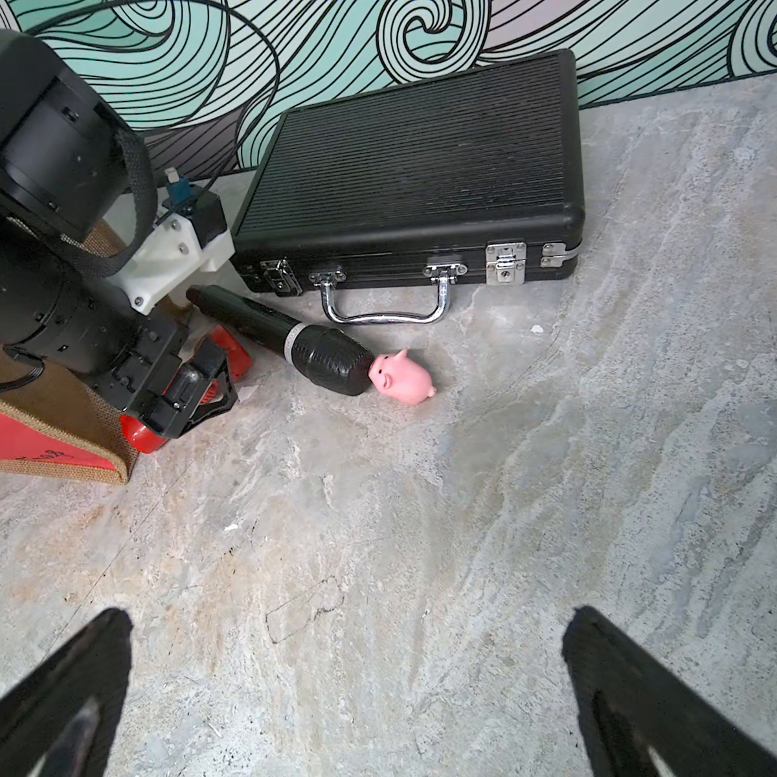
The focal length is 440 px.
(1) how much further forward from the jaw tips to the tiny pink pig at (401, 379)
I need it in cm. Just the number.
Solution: 22.6
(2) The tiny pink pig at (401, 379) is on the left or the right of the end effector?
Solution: right
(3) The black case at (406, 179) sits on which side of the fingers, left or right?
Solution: right
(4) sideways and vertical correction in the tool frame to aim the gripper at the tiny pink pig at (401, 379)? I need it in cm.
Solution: right 4.5; down 5.2
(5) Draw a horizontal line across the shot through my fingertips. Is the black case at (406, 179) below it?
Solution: no
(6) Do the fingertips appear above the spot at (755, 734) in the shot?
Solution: yes
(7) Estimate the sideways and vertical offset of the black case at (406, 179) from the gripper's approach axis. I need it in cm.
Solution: right 5.6; up 6.7
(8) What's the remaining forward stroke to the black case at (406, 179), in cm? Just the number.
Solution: 34.7
